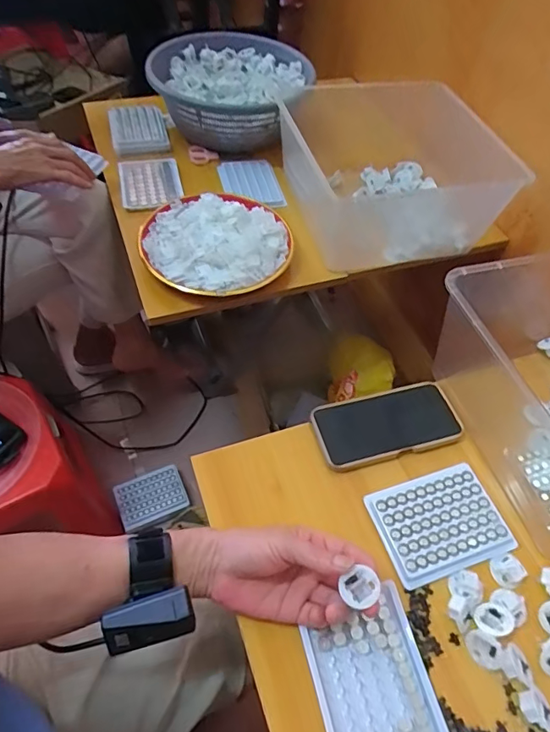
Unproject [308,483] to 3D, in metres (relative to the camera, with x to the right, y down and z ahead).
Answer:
(0.035, 0.121, 0.506)

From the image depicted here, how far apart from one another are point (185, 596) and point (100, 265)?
57.5 cm

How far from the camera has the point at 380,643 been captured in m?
0.427

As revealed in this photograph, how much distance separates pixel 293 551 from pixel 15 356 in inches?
26.46

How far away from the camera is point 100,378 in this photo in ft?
3.433

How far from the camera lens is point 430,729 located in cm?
39.4

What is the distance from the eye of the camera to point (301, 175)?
0.717 meters

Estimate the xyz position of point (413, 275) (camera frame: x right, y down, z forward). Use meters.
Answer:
(0.342, -0.222, 1.205)

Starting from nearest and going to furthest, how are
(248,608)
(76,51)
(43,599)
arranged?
1. (43,599)
2. (248,608)
3. (76,51)

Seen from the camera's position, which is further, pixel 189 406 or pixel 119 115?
pixel 189 406

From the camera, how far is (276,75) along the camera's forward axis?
77.8cm

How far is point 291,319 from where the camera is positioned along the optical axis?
1.209 metres

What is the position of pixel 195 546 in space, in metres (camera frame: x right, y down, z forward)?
(-0.069, 0.158, 0.427)

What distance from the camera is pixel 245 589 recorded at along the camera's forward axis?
421mm

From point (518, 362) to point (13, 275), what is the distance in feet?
2.402

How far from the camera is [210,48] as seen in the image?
0.722 metres

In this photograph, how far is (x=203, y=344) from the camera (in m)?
1.188

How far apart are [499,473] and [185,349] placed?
0.813 meters

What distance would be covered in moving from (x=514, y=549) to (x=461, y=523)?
0.054 metres

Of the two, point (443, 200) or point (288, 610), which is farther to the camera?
point (443, 200)

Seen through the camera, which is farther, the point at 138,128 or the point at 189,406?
the point at 189,406

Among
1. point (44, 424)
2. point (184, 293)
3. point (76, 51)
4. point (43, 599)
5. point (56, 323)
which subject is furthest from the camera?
point (56, 323)

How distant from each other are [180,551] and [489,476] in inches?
13.20
